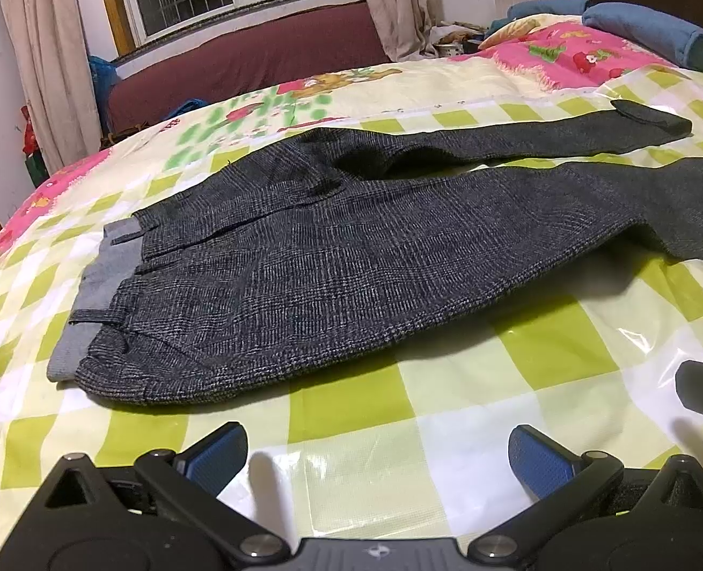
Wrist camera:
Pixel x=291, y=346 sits 8.1 in from the camera.
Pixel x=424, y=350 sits 7.7 in from the camera.
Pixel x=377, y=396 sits 7.0 in from the camera.
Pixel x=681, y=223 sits 9.9 in from the camera.
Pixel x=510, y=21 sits 42.3 in from the camera.
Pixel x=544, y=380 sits 6.6 in from the camera.
